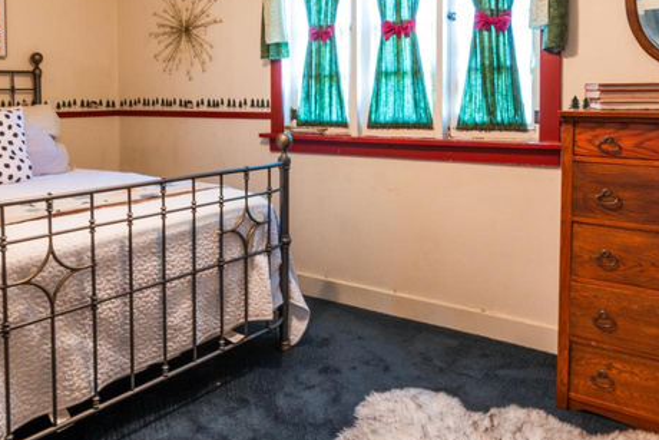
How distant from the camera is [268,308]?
9.13 feet

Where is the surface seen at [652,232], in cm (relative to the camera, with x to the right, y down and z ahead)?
(106, 2, 221)

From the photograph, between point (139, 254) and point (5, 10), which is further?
point (5, 10)

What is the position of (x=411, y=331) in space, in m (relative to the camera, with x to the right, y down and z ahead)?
(0.38, 0.52, 3.21)

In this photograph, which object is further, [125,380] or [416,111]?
[416,111]

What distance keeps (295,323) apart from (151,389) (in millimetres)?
756

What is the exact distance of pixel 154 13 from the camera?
402 centimetres

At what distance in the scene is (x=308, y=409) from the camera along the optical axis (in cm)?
245

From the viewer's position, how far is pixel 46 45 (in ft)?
12.6

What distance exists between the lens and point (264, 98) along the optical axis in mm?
3645

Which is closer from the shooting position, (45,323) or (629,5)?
(45,323)

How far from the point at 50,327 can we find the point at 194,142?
7.19 ft

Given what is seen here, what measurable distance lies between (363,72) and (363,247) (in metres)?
0.95

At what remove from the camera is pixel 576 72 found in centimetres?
272

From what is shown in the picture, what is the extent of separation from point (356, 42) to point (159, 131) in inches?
64.3

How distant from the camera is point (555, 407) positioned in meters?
2.50

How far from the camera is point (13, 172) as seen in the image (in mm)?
2989

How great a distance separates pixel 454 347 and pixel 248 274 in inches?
39.9

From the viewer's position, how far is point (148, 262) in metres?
2.27

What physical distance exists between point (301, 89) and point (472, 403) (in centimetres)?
186

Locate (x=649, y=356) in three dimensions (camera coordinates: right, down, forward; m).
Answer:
(1.06, 0.43, 2.29)

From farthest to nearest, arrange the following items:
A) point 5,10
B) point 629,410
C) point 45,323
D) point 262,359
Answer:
point 5,10 > point 262,359 > point 629,410 > point 45,323

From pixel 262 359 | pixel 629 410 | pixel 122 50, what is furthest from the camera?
pixel 122 50
